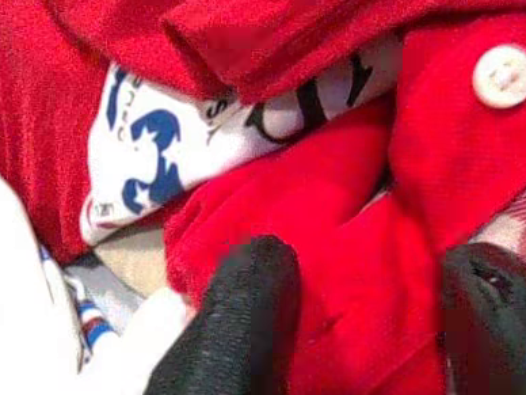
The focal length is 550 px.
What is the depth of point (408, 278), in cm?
10.8
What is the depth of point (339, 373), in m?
0.103
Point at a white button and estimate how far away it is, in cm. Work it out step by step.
Pixel: (504, 76)
Endpoints: (483, 55), (525, 98)
Apparent size = √((525 − 483)² + (98 − 55)²) = 60 px
Real size ≈ 1.1 cm
Distance from the camera = focal length × real size / apparent size = 550 × 1.1 / 60 = 10.1 cm
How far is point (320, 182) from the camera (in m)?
0.137
